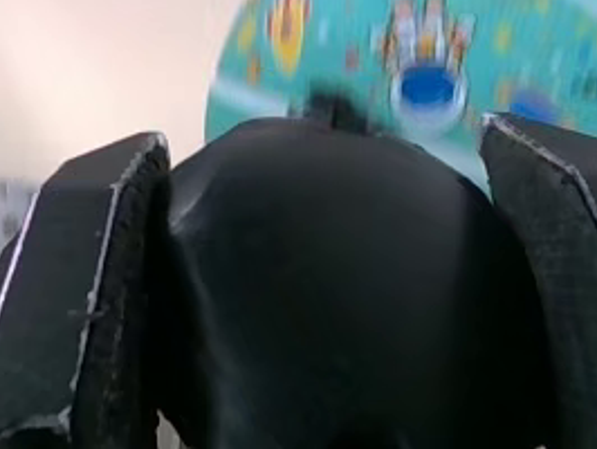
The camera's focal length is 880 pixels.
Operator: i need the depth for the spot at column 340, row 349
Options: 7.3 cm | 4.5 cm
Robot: 7.3 cm
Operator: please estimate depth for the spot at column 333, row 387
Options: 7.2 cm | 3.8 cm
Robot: 7.2 cm
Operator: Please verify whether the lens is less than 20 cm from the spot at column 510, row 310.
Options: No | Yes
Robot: Yes
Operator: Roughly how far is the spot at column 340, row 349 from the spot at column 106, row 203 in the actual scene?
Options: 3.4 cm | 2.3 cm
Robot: 2.3 cm
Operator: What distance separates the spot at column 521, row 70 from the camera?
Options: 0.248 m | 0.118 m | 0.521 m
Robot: 0.248 m
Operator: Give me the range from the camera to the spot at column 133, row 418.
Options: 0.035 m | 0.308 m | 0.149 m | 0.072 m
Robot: 0.072 m
